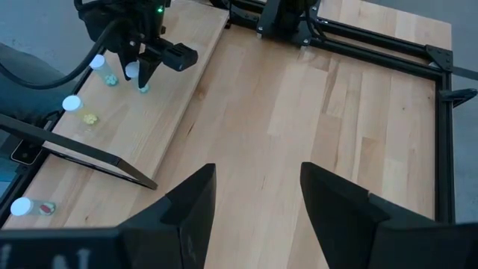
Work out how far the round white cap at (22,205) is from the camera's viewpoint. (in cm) Around 35.5cm.
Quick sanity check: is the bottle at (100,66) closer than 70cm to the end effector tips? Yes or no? Yes.
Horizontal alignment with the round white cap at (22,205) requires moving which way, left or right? Left.
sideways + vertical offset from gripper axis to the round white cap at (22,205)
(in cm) Left: 33.0cm, down: 16.9cm.
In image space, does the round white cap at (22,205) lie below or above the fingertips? Below.
